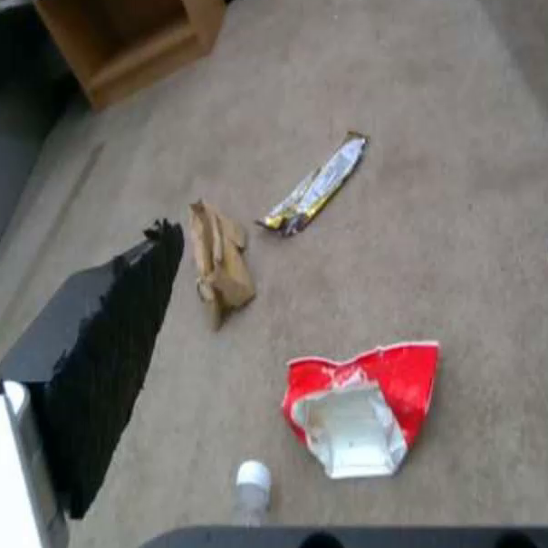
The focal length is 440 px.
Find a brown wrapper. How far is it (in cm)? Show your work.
Position in the image: (219, 264)
Opposite edges: (210, 204), (230, 312)
Span in pixels = √((230 - 210)² + (312 - 204)²) = 110 px
True span ≈ 15.3 cm
Distance from the camera = focal length × true span / span in pixels = 440 × 15.3 / 110 = 61.2 cm
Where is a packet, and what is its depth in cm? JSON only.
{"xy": [363, 408], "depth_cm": 38.8}
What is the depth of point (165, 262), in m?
0.101
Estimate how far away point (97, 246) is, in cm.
85.7
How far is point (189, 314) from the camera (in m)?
0.633
